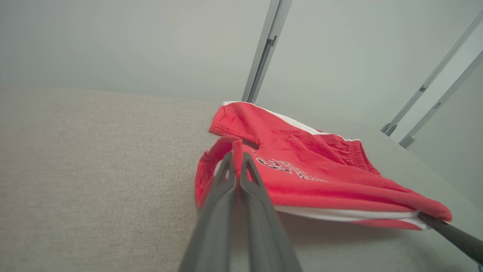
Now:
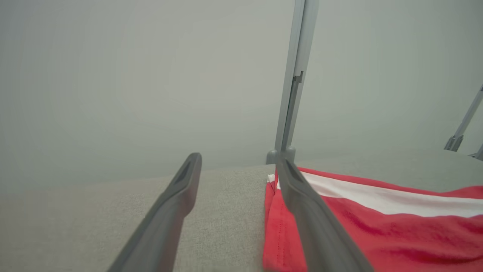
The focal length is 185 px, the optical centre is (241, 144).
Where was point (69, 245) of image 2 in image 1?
[82, 115]
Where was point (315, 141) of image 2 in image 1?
[276, 102]
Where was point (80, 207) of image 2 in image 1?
[83, 97]
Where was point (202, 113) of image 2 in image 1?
[182, 54]
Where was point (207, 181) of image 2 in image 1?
[181, 101]
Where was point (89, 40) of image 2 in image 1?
out of view
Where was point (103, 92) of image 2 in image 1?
[93, 14]
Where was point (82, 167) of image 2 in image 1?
[65, 83]
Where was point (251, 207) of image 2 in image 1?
[209, 118]
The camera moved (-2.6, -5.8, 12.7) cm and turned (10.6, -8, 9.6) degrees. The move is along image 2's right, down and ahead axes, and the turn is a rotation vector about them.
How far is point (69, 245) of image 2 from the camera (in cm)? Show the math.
Same point in image 1: (82, 115)
Lens distortion: too large to triangulate
Depth by eye ≈ 18.3 cm
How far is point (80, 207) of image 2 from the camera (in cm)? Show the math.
Same point in image 1: (83, 97)
Lens distortion: too large to triangulate
Depth by eye ≈ 23.4 cm
